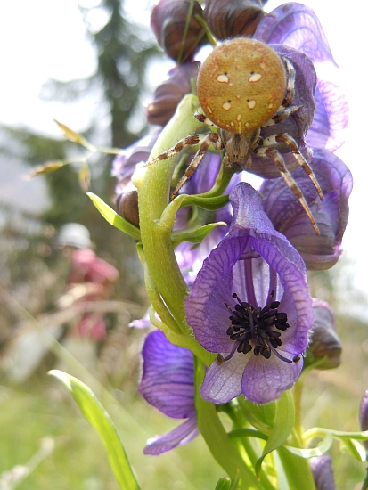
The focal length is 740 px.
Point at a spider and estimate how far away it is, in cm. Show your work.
Pixel: (244, 110)
Opposite edges: (232, 39), (317, 233)
Size in the image = √((317 − 232)² + (233 − 39)²) = 212 px
Actual size ≈ 3.2 cm
Depth = focal length × actual size ÷ size in the image = 740 × 3.2 ÷ 212 = 11.2 cm
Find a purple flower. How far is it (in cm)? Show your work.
Pixel: (252, 307)
Opposite edges: (250, 186), (250, 400)
Size in the image = 400 − 186 = 214 px
Actual size ≈ 3.3 cm
Depth = focal length × actual size ÷ size in the image = 740 × 3.3 ÷ 214 = 11.4 cm
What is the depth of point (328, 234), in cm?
12.6
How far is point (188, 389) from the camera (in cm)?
13.9
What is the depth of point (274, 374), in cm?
11.0
